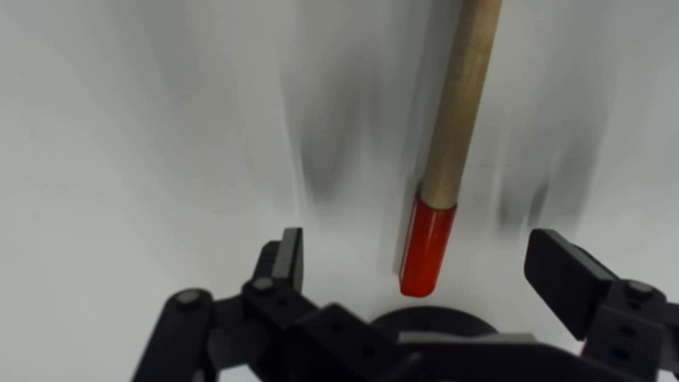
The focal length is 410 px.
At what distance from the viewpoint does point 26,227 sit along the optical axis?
215 mm

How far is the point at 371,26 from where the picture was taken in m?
0.14

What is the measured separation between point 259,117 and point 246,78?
1.6 cm

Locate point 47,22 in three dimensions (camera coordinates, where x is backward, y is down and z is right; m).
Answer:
(-0.158, -0.064, -0.111)

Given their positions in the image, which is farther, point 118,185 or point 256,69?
point 118,185

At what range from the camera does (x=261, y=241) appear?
19.9cm

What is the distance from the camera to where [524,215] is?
17.3 centimetres

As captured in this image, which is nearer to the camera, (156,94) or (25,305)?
(156,94)

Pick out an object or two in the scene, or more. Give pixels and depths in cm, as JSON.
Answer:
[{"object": "marker", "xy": [455, 121], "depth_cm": 14.5}]

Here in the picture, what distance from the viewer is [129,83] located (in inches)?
6.53

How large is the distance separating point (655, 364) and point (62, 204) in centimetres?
23.5

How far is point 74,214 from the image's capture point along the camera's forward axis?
8.10 inches

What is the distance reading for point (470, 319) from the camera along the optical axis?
0.20 metres

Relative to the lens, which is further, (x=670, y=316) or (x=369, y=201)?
(x=369, y=201)

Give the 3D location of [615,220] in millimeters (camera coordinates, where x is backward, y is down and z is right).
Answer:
(-169, 12, 112)

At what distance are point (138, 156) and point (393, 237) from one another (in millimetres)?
119

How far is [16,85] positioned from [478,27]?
0.604 feet

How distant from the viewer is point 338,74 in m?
0.15
